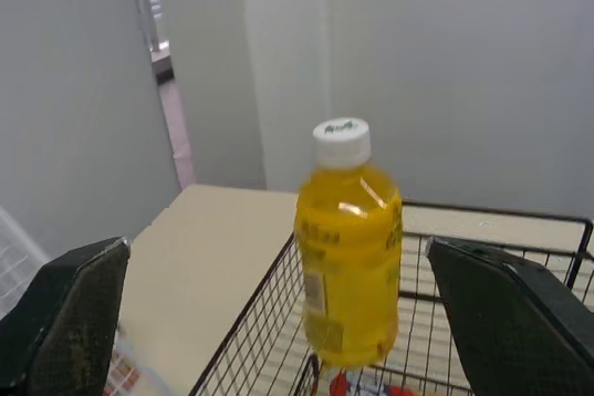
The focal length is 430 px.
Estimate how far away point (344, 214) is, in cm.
22.2
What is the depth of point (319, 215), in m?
0.226
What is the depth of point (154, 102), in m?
0.869
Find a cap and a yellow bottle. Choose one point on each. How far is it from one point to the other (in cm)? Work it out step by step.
Cap: at (342, 141), depth ≈ 21.6 cm
Yellow bottle: at (348, 205), depth ≈ 22.3 cm
Difference in the image plane ≈ 3.2 cm
Depth difference = 22.3 - 21.6 = 0.7 cm
Distance = sqrt(difference in the image plane^2 + depth difference^2) = sqrt(3.2^2 + 0.7^2) = 3.3 cm
